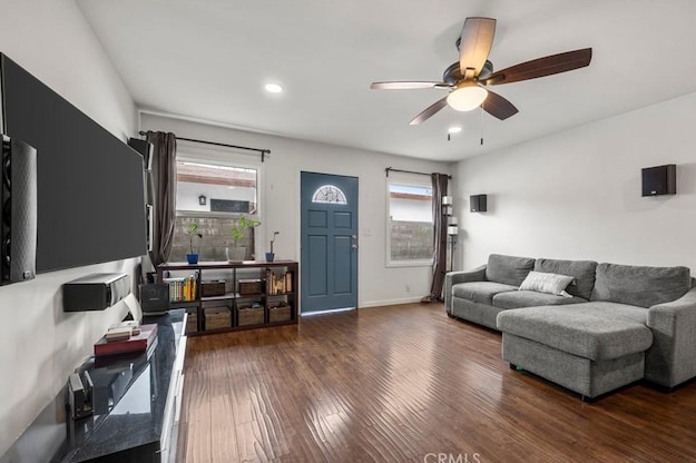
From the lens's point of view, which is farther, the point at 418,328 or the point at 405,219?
the point at 405,219

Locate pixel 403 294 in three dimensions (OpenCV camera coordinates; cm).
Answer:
(98, 110, 515)

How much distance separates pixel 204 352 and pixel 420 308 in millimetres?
3158

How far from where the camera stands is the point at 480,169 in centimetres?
502

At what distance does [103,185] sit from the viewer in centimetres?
151

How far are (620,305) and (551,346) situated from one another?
1.28 meters

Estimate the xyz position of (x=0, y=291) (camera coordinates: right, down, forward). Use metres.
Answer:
(-1.13, 0.19, 0.96)

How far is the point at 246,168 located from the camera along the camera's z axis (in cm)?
400

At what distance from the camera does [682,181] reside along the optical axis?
288cm

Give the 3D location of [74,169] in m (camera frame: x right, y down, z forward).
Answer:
(-1.14, -0.26, 1.23)

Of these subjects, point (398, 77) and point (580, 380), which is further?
point (398, 77)

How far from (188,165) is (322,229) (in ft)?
6.42

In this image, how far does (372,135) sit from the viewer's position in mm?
4066

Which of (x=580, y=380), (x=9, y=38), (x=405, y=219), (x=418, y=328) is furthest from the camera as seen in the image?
(x=405, y=219)

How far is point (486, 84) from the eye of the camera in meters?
2.03

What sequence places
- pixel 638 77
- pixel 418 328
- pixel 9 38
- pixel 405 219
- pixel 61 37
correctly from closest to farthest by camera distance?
pixel 9 38
pixel 61 37
pixel 638 77
pixel 418 328
pixel 405 219

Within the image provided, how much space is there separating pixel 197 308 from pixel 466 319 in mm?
3459

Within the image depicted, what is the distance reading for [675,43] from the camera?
82.3 inches

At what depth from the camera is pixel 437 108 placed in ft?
8.12

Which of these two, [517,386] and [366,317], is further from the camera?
[366,317]

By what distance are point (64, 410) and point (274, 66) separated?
8.08ft

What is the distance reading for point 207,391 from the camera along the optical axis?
2198mm

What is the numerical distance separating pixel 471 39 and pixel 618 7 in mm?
956
